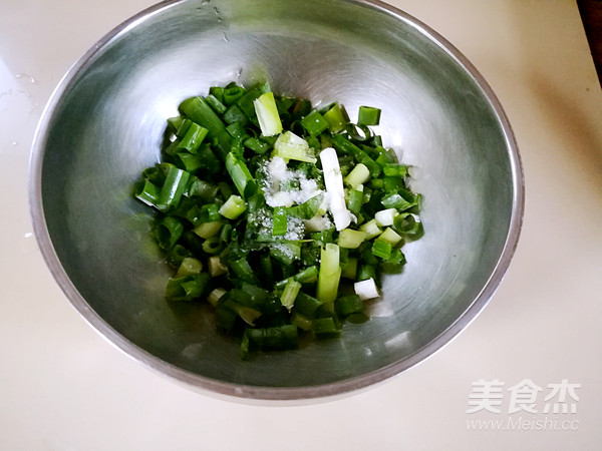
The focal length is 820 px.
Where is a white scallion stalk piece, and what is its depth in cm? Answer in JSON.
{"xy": [335, 188], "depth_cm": 36.0}
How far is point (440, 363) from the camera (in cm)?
35.6
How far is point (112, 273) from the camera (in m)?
0.33
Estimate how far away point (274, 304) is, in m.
0.34
